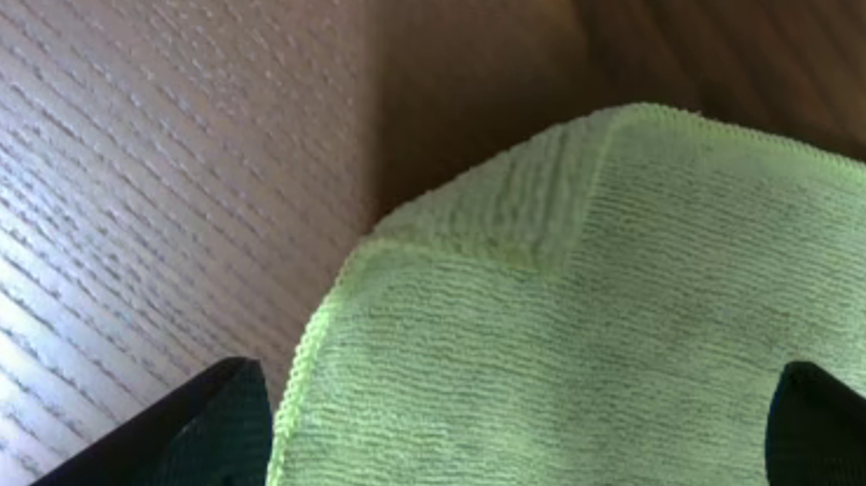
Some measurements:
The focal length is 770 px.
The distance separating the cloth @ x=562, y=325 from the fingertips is 0.092m.
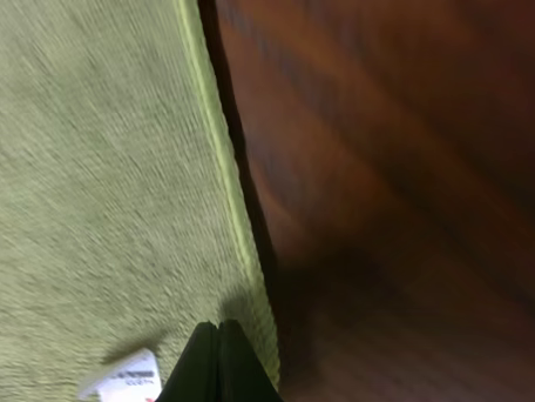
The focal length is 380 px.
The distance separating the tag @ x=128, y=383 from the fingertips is 0.040m.
